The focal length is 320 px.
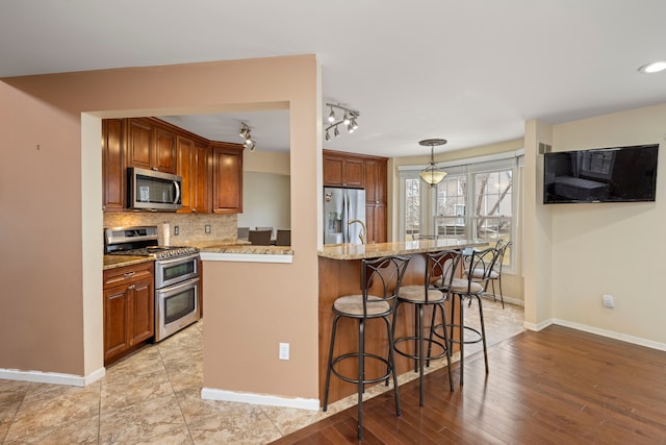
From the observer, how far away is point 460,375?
8.48ft

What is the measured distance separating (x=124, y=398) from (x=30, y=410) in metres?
0.56

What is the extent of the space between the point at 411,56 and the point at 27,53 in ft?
8.59

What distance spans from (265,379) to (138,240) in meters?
2.33

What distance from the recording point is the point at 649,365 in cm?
282

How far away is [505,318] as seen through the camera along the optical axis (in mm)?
4121

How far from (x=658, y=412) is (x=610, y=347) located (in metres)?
1.22

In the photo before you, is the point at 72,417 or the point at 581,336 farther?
the point at 581,336

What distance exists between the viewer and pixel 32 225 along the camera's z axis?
99.4 inches

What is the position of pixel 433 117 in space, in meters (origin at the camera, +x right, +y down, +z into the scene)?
(1.12, -1.17, 3.56)

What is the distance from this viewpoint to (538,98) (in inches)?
118

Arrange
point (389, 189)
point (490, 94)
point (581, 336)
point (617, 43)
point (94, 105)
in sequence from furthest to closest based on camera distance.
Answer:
point (389, 189) → point (581, 336) → point (490, 94) → point (94, 105) → point (617, 43)

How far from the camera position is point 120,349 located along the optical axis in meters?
2.82

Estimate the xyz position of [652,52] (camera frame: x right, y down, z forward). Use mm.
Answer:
(2171, -1151, 2168)

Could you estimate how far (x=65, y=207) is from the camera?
2482mm

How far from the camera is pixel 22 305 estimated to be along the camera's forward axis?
8.33 ft

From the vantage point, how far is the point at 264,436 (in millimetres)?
1909

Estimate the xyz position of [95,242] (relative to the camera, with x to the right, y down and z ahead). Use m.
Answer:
(-1.90, 0.16, 2.56)

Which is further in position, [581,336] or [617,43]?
[581,336]

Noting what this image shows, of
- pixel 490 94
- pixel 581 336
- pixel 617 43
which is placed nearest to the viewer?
pixel 617 43

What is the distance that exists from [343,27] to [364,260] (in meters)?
1.38

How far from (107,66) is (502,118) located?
3.79 metres

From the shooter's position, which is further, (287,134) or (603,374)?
(287,134)
